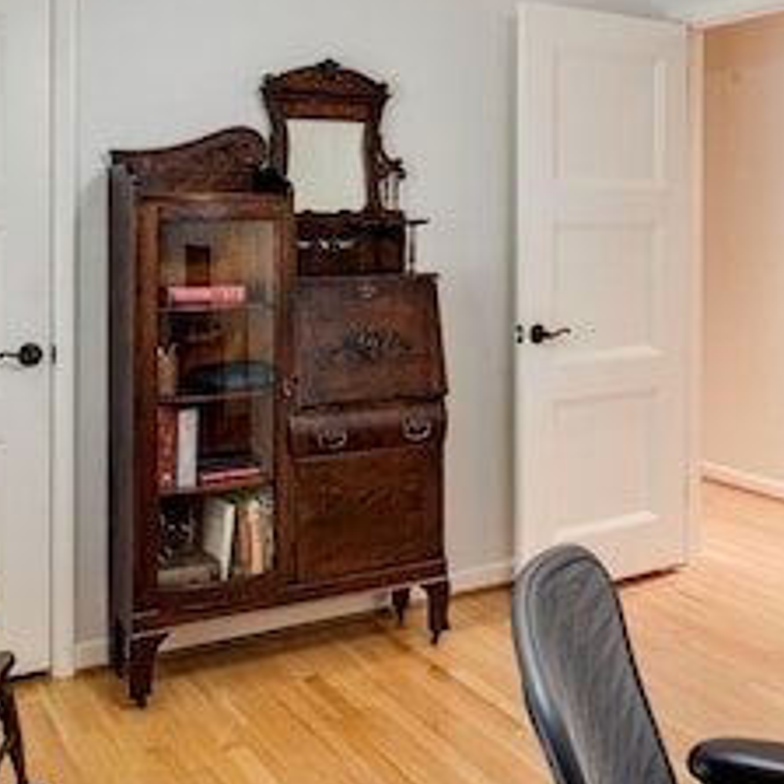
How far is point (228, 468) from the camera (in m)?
3.10
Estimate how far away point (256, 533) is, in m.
3.12
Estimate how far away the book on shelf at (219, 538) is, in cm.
309.5
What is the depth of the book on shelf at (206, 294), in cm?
305.3
